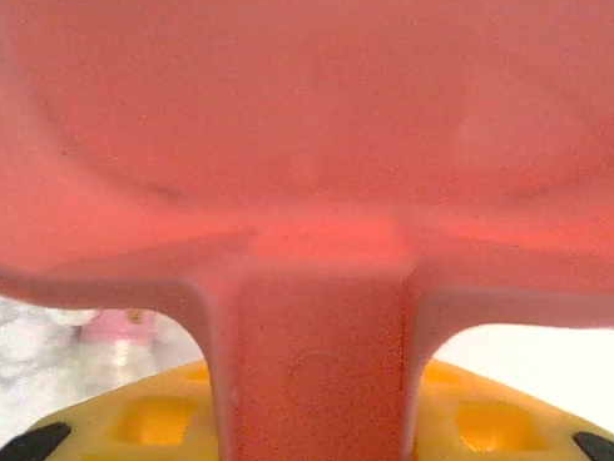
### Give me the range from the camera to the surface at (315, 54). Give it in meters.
0.081 meters

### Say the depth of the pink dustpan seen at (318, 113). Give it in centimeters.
8.3 centimeters

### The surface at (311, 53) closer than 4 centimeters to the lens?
no

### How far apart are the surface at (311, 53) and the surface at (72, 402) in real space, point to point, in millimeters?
777 millimeters

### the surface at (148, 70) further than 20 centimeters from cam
no

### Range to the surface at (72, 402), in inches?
28.3 inches

